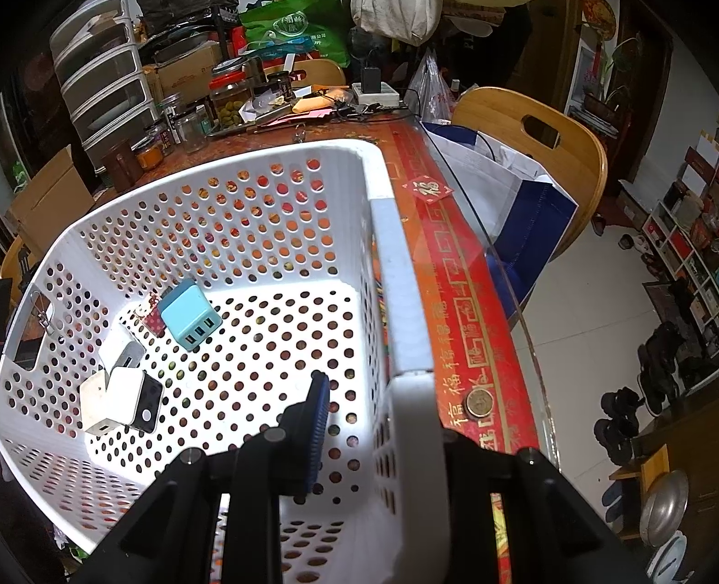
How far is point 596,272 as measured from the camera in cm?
120.9

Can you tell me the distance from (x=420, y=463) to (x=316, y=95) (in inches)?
27.29

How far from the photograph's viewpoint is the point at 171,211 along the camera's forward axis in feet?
0.598

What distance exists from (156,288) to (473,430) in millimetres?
307

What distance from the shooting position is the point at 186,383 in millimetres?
186

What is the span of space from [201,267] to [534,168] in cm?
58.9

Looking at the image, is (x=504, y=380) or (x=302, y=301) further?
(x=302, y=301)

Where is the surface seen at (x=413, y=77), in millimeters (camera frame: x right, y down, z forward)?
(162, -652, 657)

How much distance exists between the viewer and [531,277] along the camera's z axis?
0.478 meters

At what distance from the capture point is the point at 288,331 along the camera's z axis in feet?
0.693

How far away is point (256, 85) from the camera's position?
513 mm

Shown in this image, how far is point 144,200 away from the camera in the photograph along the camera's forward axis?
0.170 m

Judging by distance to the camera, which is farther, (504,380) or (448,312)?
(448,312)

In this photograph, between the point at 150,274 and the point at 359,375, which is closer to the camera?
the point at 359,375

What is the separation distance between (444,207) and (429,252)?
0.082m

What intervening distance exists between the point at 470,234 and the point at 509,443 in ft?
0.697

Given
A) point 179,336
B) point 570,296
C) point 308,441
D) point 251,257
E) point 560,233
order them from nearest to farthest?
point 308,441 → point 179,336 → point 251,257 → point 560,233 → point 570,296

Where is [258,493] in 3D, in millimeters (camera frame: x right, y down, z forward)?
(-25, 50, 53)

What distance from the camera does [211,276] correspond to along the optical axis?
227 mm

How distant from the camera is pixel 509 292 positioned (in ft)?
0.777

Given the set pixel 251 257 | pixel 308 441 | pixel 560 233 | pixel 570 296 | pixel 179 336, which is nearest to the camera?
pixel 308 441

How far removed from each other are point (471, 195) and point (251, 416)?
48.4 centimetres

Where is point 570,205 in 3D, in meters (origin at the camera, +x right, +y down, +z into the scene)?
(0.347, -0.150, 0.353)
